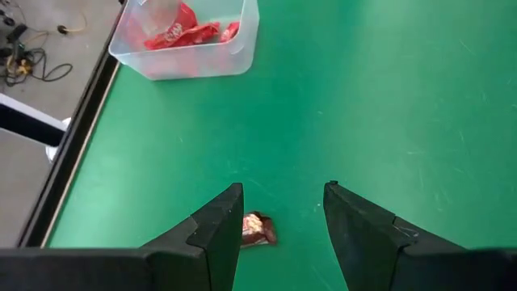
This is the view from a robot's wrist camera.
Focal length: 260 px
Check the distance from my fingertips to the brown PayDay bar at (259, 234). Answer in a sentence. The Euclidean distance from the gripper fingertips to the brown PayDay bar at (259, 234) is 0.155 meters.
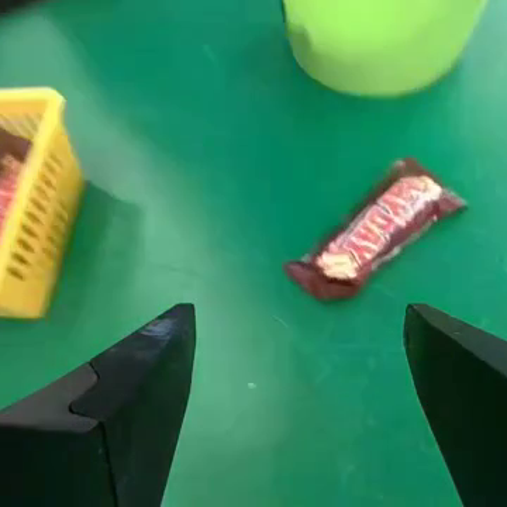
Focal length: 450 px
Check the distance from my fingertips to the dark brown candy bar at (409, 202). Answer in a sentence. The Euclidean distance from the gripper fingertips to the dark brown candy bar at (409, 202) is 0.146 meters.
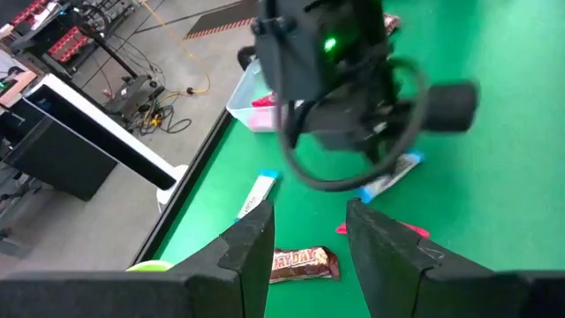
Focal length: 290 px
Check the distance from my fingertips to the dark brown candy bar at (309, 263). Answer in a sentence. The Euclidean distance from the gripper fingertips to the dark brown candy bar at (309, 263) is 0.216 meters.
